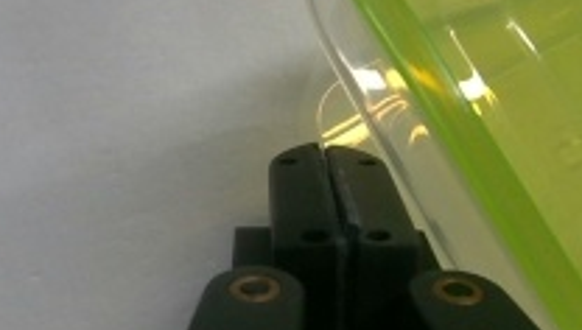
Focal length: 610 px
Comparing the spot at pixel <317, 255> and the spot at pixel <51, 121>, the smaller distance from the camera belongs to the spot at pixel <317, 255>.
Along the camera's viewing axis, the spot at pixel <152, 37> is 16 cm out.
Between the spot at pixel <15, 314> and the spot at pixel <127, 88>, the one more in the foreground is the spot at pixel <15, 314>.
